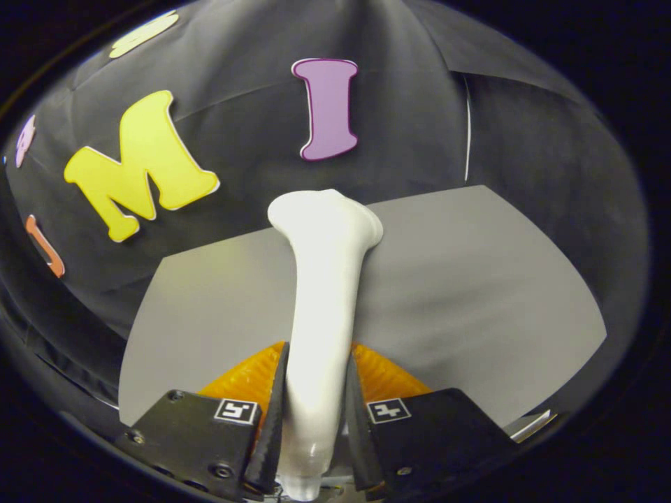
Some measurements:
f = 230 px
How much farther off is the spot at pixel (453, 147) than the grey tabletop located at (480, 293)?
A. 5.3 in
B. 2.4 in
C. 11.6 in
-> C
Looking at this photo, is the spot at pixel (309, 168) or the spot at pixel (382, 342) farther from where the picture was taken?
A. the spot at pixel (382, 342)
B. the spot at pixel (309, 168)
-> B
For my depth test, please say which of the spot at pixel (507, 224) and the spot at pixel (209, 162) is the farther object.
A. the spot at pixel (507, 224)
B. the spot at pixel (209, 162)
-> B
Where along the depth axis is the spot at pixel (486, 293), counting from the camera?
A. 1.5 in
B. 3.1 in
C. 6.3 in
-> C
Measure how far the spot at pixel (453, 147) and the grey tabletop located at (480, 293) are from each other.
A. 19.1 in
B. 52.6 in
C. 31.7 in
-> A
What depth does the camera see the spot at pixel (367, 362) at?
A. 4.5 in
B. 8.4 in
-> A
